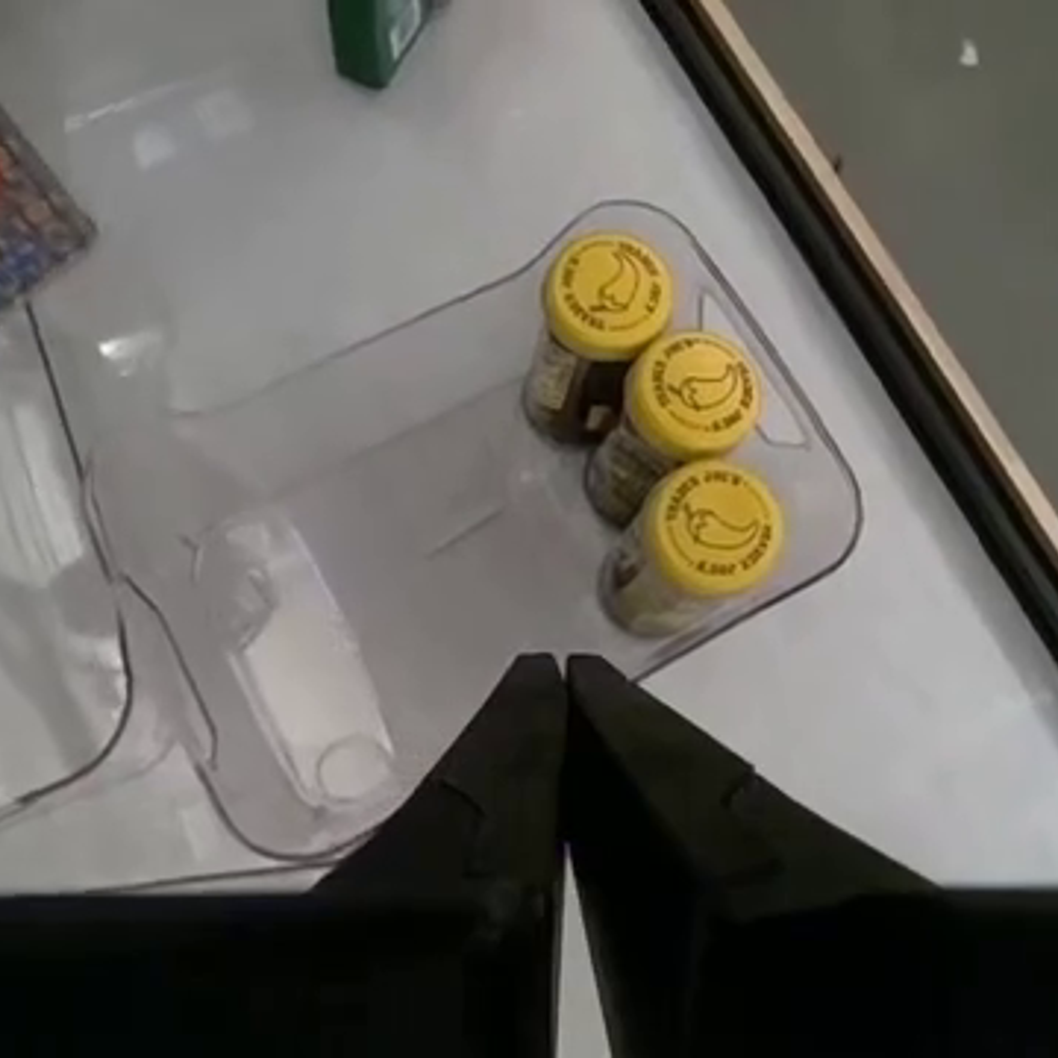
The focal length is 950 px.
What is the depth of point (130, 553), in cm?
44.0
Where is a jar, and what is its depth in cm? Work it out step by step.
Pixel: (692, 386)
Endpoints: (630, 375), (689, 459)
Apparent span = sqrt((689 - 630)^2 + (459 - 375)^2) = 103 px
Actual span: about 3.8 cm
Distance = focal length * actual span / apparent span = 950 * 3.8 / 103 = 35.0 cm
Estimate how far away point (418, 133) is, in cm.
51.4
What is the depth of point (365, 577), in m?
0.44
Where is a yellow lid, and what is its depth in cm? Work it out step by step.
Pixel: (609, 277)
Endpoints: (545, 296), (671, 296)
Apparent span = 671 - 545 = 126 px
Actual span: about 4.8 cm
Distance = focal length * actual span / apparent span = 950 * 4.8 / 126 = 36.2 cm
